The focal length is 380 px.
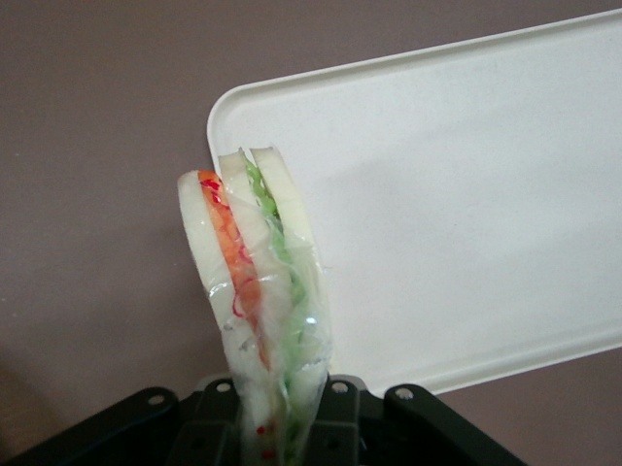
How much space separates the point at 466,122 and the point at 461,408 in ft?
0.777

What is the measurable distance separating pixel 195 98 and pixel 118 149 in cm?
7.0

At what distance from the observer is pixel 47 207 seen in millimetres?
283

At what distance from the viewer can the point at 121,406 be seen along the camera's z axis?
0.348 feet

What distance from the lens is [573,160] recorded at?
0.310 meters

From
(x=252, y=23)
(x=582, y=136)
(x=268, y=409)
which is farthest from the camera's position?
(x=582, y=136)

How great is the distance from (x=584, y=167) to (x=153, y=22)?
362 millimetres

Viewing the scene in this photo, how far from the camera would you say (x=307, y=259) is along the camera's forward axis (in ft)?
0.406

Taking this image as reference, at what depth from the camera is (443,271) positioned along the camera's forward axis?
1.008 feet

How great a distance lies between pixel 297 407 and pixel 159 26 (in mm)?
293

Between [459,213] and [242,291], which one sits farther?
[459,213]

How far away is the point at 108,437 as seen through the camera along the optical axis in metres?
0.094

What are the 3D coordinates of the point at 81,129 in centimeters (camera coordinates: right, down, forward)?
(-17.5, -8.2, 28.2)

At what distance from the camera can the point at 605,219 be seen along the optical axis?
0.315 meters

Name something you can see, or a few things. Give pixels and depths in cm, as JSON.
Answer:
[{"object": "sandwich", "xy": [255, 292], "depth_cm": 11.6}, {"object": "tray", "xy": [466, 215], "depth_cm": 30.6}]

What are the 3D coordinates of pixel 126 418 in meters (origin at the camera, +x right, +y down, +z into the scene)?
(-0.050, 0.049, 0.101)

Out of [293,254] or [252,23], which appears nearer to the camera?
[293,254]

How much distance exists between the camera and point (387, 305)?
1.000 feet
